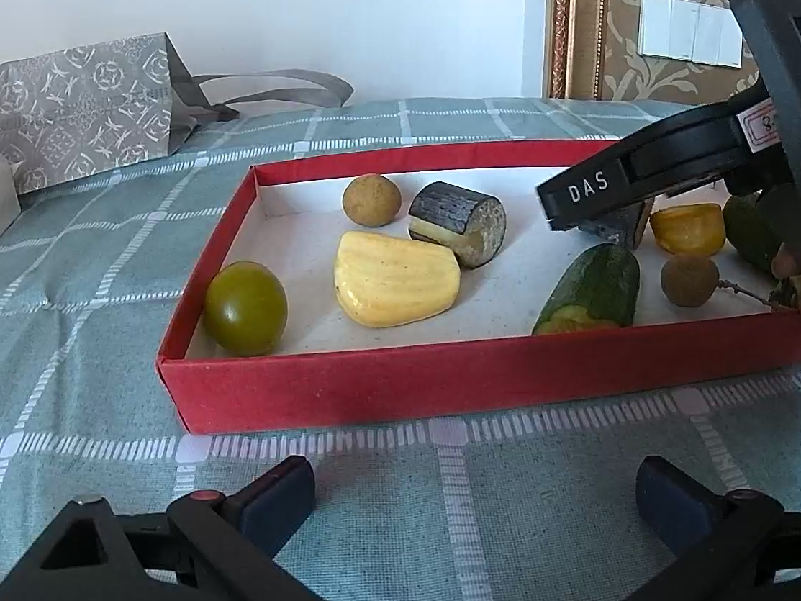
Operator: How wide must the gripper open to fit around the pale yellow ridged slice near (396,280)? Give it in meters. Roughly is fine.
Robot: 0.05m
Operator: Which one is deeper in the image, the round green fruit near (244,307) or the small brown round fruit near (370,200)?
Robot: The small brown round fruit
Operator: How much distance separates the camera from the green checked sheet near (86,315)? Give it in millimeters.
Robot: 224mm
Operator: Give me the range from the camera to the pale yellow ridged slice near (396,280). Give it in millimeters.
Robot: 210mm
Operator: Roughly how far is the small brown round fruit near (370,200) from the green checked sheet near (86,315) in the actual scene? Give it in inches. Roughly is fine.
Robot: 7in
